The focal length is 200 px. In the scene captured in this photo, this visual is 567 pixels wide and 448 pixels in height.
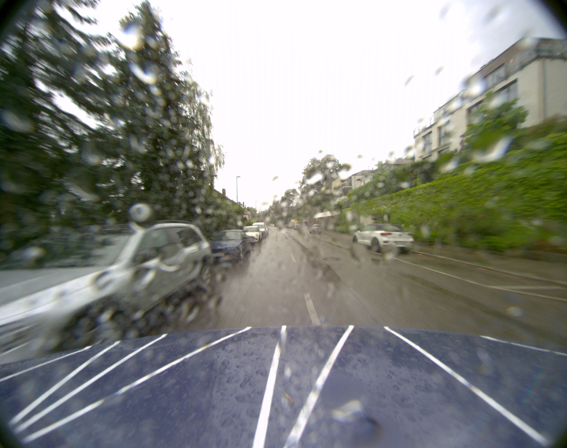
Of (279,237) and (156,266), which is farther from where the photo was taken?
(279,237)

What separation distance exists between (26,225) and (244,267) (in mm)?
7048

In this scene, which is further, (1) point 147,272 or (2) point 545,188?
(2) point 545,188

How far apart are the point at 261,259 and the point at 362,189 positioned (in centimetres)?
2069

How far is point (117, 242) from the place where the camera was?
2.84m

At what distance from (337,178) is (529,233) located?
67.5 metres

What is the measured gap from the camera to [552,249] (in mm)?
6665

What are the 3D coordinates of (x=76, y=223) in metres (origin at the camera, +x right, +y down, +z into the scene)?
(-6.19, -0.07, 5.91)

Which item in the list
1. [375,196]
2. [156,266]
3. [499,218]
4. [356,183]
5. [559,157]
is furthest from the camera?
[356,183]

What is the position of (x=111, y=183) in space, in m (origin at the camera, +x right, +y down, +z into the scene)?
(-6.35, -1.56, 7.32)

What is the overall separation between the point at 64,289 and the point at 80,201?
6149 millimetres

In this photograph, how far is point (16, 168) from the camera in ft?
17.4

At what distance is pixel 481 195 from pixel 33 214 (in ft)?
60.5

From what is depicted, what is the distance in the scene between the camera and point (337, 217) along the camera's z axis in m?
34.4

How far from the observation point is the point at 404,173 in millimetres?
17500

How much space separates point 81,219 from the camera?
608 centimetres

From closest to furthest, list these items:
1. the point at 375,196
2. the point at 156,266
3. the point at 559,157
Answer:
the point at 156,266 → the point at 559,157 → the point at 375,196

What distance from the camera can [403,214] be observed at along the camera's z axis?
17335mm

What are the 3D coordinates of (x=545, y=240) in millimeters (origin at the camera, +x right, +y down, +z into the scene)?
(9190, 498, 7021)

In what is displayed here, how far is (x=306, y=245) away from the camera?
14758 millimetres

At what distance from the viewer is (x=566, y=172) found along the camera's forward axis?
7465mm

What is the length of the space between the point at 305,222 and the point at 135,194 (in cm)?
5755

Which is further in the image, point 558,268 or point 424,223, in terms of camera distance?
point 424,223
